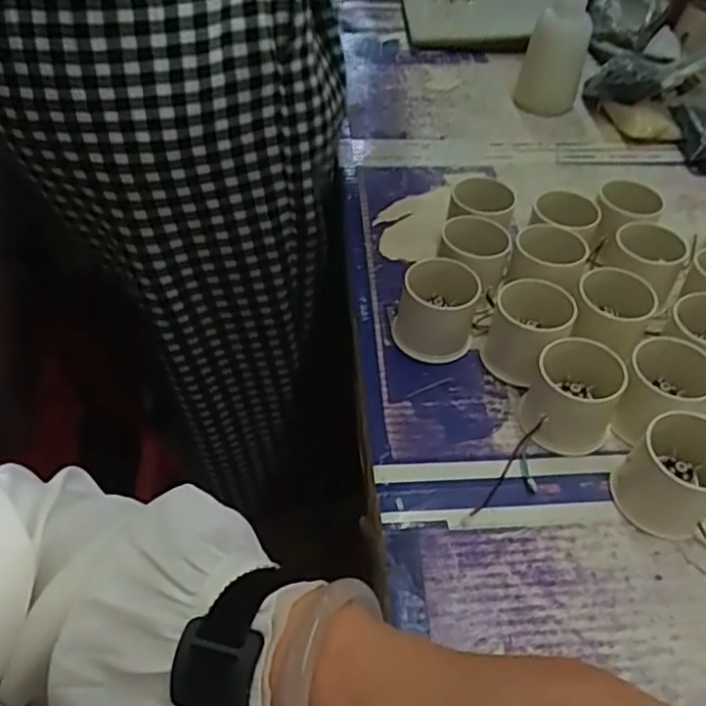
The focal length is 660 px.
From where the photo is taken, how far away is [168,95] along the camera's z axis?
1.448 feet

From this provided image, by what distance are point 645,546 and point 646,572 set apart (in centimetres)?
1.6

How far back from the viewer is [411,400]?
43.0 cm

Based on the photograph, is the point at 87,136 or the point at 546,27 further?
the point at 546,27

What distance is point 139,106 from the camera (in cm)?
44.1

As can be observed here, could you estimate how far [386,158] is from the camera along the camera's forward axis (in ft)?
2.066

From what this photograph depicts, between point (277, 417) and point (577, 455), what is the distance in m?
0.400

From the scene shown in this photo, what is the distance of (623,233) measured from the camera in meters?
0.489

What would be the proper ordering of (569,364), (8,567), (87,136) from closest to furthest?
1. (8,567)
2. (569,364)
3. (87,136)

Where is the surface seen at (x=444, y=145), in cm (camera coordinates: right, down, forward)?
(9.0, -20.5, 64.9)

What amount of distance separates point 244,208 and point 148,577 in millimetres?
327

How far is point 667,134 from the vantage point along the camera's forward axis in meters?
0.651

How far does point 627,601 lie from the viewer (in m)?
0.346

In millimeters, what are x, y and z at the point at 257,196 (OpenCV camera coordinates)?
(-76, -125, 523)

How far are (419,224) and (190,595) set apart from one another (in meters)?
0.374

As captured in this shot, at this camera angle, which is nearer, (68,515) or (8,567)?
(8,567)

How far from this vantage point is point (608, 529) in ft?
1.226

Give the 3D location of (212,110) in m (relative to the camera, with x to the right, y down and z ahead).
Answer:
(-0.098, -0.168, 0.457)

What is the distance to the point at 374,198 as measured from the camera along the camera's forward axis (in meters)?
0.579

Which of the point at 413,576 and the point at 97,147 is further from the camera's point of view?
the point at 97,147

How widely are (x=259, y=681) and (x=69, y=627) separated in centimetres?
8.8

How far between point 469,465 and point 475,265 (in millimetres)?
146

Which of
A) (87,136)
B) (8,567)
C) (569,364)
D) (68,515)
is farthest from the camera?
(87,136)
